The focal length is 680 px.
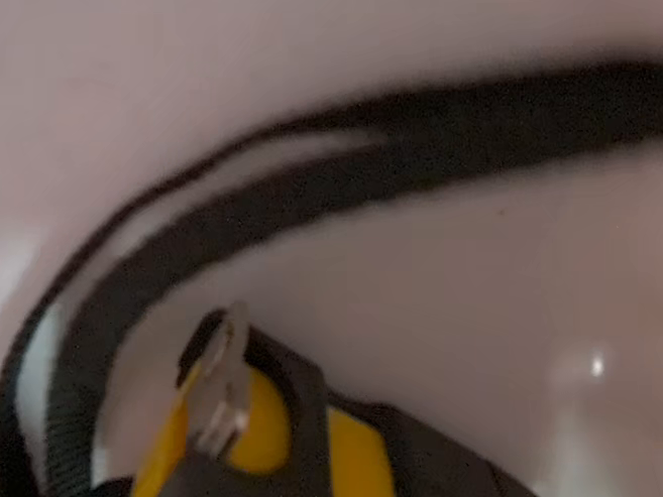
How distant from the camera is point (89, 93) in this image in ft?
0.252

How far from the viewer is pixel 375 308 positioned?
9.3cm

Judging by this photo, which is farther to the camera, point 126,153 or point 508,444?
point 508,444

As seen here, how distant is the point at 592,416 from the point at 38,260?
0.082 meters

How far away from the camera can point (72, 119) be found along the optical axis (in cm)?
7.8

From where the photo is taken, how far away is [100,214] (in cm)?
8.4

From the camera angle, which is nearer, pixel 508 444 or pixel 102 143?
pixel 102 143

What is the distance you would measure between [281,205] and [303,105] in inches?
0.49

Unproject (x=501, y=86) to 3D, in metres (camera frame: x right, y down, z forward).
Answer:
(0.020, -0.018, 0.079)

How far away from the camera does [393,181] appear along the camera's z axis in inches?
3.32

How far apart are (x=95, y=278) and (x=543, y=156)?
5.9 cm

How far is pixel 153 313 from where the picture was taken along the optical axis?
0.092 meters

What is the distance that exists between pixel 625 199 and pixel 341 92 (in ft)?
0.128

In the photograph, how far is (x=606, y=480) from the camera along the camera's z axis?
0.361 ft

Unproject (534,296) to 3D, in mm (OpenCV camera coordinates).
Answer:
(28, 6, 93)

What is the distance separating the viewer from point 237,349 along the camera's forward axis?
0.290ft

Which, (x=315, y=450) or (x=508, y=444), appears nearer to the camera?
(x=315, y=450)

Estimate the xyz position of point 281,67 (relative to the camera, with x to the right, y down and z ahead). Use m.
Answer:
(-0.006, -0.020, 0.077)

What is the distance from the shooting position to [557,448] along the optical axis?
106 millimetres
